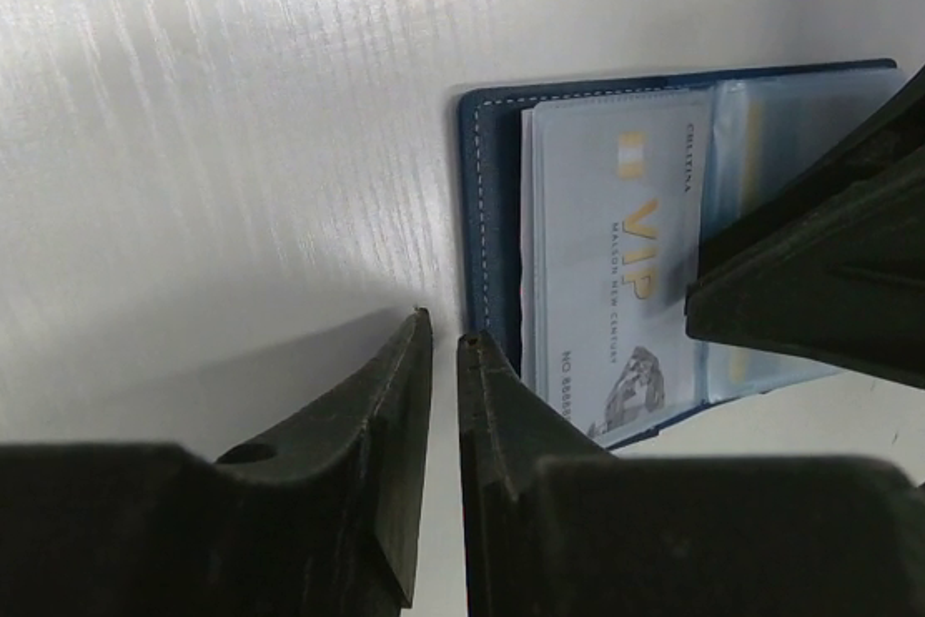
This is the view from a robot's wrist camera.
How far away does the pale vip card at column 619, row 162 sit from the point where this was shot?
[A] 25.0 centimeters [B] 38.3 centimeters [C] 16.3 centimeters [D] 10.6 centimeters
[C]
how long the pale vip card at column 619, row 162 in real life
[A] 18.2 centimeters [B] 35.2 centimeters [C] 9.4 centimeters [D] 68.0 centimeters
[C]
